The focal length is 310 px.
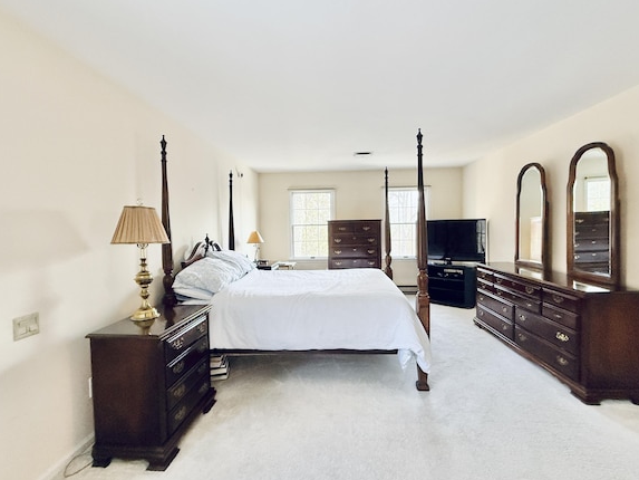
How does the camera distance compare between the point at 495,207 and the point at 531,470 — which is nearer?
the point at 531,470

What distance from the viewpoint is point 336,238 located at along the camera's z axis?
5866mm

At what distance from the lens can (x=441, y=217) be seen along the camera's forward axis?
620 cm

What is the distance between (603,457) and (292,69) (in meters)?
3.08

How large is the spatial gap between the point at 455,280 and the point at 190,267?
413cm

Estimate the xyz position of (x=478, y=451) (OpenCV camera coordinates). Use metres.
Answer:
(0.97, 1.28, 1.90)

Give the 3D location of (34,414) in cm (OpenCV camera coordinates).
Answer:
(-150, 92, 169)

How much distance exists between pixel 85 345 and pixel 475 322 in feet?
13.8

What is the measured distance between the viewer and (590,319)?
2.41 meters

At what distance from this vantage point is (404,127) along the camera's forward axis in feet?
11.4

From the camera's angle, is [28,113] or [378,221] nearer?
[28,113]

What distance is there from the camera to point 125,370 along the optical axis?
187cm

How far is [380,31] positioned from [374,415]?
98.5 inches

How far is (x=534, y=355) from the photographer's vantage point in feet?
9.75

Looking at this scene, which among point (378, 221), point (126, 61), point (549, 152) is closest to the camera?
point (126, 61)

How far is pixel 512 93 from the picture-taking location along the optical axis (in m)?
2.57

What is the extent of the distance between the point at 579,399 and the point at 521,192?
98.2 inches

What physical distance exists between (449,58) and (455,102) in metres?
0.82

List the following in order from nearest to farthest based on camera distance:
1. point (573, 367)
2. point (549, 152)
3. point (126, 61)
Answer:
point (126, 61)
point (573, 367)
point (549, 152)

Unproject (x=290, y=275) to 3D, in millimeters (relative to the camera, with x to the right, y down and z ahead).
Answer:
(-356, 436, 3930)

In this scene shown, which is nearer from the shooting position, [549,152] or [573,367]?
[573,367]

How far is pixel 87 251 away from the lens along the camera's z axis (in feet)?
6.73

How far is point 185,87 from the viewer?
7.89 feet
